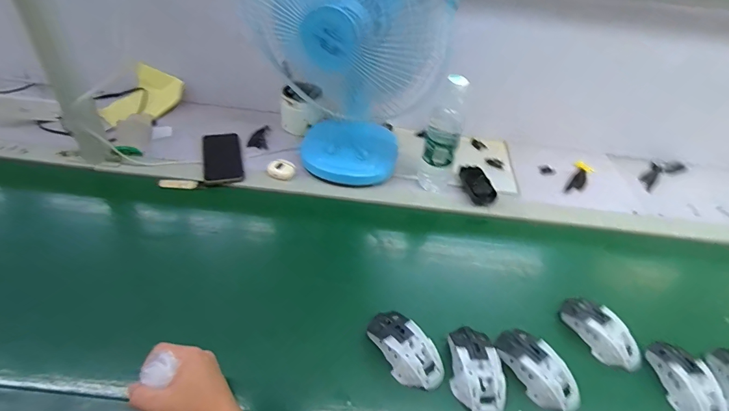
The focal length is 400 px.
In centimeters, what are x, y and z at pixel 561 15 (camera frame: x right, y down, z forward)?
(40.5, -39.0, 81.8)

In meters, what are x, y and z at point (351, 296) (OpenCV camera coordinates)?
(-0.030, 0.203, 0.895)

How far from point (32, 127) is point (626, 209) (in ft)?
4.09

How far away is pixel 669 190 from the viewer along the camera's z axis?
886mm

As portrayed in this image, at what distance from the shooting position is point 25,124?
83.3 cm

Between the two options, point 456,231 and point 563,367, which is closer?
point 563,367

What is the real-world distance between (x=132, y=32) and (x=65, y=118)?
1.576 ft

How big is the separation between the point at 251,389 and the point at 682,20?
1.18 m

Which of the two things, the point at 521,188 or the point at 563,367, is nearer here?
the point at 563,367

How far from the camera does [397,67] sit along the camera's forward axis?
627mm

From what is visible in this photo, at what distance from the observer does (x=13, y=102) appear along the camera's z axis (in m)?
0.80

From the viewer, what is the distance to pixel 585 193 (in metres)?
0.85

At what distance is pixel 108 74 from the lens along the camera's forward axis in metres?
1.34

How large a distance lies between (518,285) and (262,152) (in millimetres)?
586

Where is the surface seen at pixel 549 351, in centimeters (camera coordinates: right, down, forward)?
(24.6, 19.4, 53.1)

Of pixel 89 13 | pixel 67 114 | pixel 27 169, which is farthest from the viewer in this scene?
pixel 89 13

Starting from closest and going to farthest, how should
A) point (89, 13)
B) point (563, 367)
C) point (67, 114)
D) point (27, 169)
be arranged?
point (563, 367) → point (27, 169) → point (67, 114) → point (89, 13)

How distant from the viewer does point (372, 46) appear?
589 mm

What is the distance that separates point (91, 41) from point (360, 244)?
3.561 feet

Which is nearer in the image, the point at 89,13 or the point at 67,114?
the point at 67,114

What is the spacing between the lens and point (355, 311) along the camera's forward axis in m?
0.90

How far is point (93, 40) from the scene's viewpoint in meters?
1.21

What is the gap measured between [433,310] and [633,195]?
49.4 centimetres
